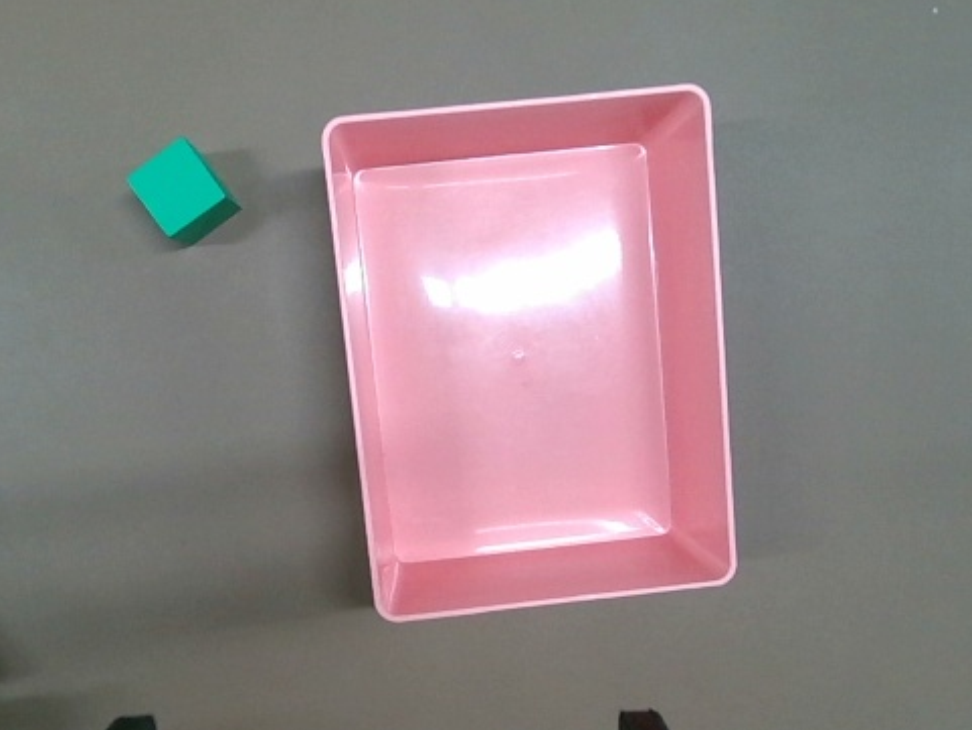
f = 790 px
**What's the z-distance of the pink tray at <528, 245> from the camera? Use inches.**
approx. 22.9 inches

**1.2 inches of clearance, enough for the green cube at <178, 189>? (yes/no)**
no

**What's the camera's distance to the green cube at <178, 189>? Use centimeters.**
approx. 52.3 centimeters

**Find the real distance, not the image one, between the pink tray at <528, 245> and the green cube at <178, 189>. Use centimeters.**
approx. 24.9 centimeters

